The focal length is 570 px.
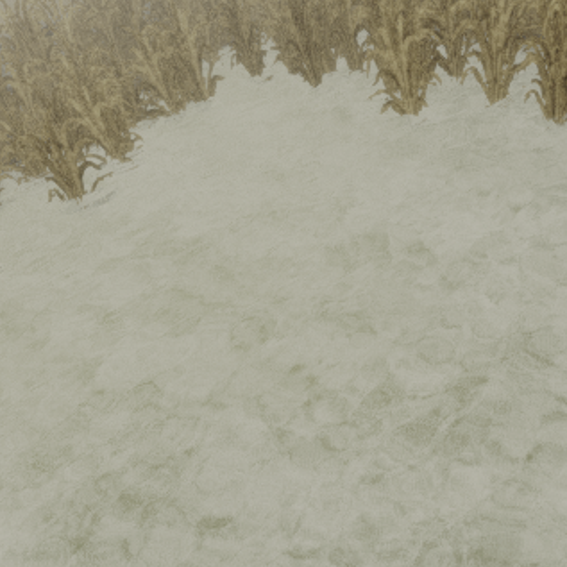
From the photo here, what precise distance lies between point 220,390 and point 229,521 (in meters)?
1.33

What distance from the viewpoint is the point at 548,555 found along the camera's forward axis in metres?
3.26

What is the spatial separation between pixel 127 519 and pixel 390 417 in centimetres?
212

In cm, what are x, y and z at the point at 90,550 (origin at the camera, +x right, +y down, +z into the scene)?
(-138, 192, 400)

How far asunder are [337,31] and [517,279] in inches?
235

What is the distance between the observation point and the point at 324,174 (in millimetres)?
7672

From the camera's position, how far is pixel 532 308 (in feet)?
15.7

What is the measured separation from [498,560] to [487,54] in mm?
5814

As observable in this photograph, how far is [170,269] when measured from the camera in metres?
6.96

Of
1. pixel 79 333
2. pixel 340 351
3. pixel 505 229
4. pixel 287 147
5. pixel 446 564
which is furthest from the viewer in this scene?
pixel 287 147

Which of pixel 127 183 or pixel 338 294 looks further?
pixel 127 183

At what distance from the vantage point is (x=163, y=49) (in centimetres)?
951

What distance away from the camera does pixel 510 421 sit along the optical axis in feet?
13.2

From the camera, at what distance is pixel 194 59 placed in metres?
9.86

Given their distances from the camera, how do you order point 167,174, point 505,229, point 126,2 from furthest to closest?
1. point 126,2
2. point 167,174
3. point 505,229

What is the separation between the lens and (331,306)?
5.58 metres

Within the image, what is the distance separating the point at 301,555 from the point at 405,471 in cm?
93

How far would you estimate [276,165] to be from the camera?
8.33 meters

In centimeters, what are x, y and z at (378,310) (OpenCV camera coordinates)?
(89, 26, 535)

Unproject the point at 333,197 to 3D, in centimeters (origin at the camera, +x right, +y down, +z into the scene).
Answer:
(62, -104, 714)

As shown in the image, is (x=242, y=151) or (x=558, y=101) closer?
(x=558, y=101)

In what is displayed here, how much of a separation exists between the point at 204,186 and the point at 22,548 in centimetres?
554

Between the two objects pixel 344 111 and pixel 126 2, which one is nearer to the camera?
pixel 344 111
